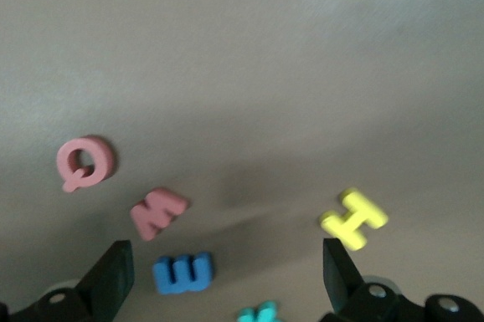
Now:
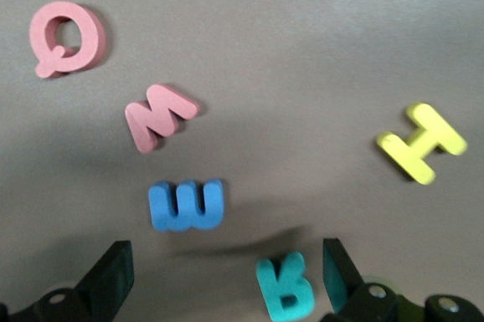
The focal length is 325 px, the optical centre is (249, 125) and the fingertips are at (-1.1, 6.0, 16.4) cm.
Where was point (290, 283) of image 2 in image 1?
out of view
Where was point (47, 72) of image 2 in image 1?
[71, 188]
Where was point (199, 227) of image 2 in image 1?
[193, 289]
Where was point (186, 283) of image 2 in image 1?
out of view
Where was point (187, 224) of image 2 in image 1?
[184, 288]
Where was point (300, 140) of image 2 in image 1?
[263, 221]
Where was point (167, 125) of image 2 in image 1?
[162, 221]
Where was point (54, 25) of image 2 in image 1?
[74, 154]
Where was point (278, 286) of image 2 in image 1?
out of view
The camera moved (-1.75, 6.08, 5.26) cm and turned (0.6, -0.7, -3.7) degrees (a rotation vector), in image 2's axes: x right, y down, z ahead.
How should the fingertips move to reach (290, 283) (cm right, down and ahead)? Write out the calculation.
Match in image 1: out of view, so can't triangulate
Depth: about 17.0 cm
Right of the camera = (x - centre x) * depth / focal length = (290 - 249) * 17.0 / 325 = 2.1 cm
Down from the camera = (y - centre y) * depth / focal length = (283 - 125) * 17.0 / 325 = 8.3 cm
Offset = (right, down, depth) - fingertips = (2.1, 8.3, 17.0) - (-1.1, 6.0, 16.4) = (3.2, 2.3, 0.6) cm
Between the fingers? no
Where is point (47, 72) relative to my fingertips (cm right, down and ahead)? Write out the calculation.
Match in image 1: (71, 188)
Lens distortion: small
Without the rotation = (71, 188) rotated by (-0.6, 0.7, 3.7) degrees = (72, 180)
Disparity in y = 180 - 72 = 108 px
Pixels from centre = 180 - 125 = 55 px
Depth = (focal length * move down - pixels from centre * move ahead) / disparity = (325 * 6.08 - 55 * 5.26) / 108 = (1976 - 289.3) / 108 = 1686.7 / 108 = 15.6 cm
Right of the camera = (x - centre x) * depth / focal length = (47 - 249) * 15.6 / 325 = -9.7 cm
Down from the camera = (y - centre y) * depth / focal length = (72 - 125) * 15.6 / 325 = -2.5 cm
Offset = (right, down, depth) - fingertips = (-9.7, -2.5, 15.6) - (-1.1, 6.0, 16.4) = (-8.6, -8.5, -0.8) cm
Between the fingers? no
